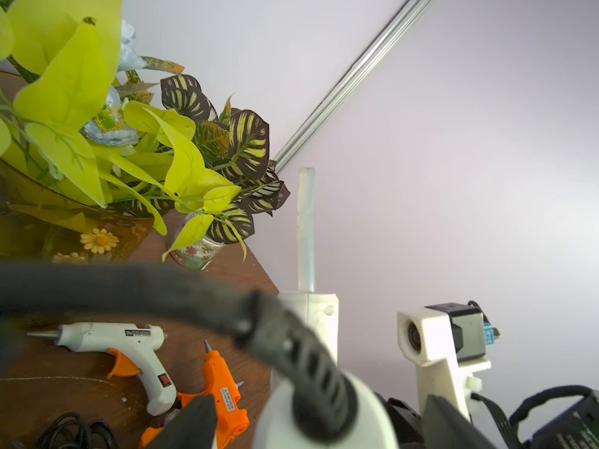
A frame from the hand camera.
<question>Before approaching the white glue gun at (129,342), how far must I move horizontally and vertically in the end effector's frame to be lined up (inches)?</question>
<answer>left: 8.2 in, down: 5.3 in</answer>
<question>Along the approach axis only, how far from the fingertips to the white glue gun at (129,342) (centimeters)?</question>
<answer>16.3 cm</answer>
